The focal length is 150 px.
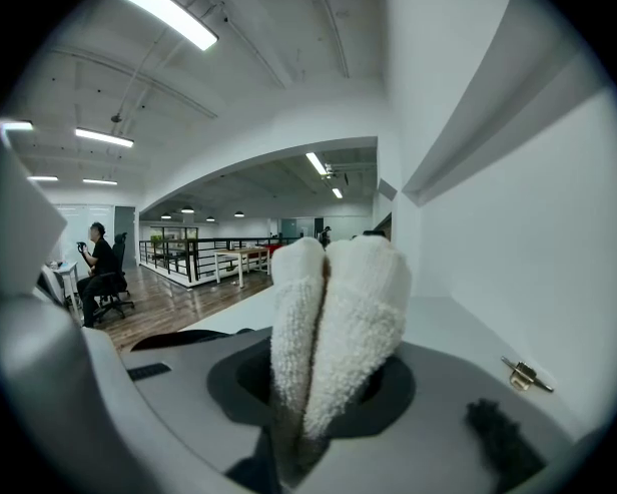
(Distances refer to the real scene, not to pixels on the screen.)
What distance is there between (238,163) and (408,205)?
2309 millimetres

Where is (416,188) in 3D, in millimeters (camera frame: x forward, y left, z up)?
(1056, -899, 499)

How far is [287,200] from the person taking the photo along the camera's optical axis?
17.668ft

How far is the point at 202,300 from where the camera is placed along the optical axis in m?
2.194

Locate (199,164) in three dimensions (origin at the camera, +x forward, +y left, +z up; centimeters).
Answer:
(240.0, 211.9, 159.9)

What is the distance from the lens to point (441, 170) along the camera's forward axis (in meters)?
0.681

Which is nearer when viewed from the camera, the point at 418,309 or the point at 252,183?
the point at 418,309

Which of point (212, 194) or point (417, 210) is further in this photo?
point (212, 194)

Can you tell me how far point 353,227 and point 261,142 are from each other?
13.282ft

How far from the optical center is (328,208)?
5313 millimetres

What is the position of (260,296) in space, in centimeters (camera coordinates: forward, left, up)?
(69.9, 23.3, -23.8)

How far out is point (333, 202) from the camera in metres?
5.264

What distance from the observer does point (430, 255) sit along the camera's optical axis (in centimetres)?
89.5

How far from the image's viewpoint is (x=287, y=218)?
18.336ft

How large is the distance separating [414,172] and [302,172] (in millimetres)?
4672

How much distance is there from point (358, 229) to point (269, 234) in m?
3.103

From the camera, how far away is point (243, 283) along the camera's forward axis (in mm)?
3242

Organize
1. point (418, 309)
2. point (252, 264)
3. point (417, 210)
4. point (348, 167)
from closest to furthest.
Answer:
1. point (418, 309)
2. point (417, 210)
3. point (348, 167)
4. point (252, 264)

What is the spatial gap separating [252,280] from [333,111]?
11.732 ft

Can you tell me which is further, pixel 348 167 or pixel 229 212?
pixel 229 212

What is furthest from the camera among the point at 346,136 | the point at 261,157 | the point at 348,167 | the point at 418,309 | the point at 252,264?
the point at 252,264

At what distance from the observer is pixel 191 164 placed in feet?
8.256

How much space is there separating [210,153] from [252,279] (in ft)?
9.306
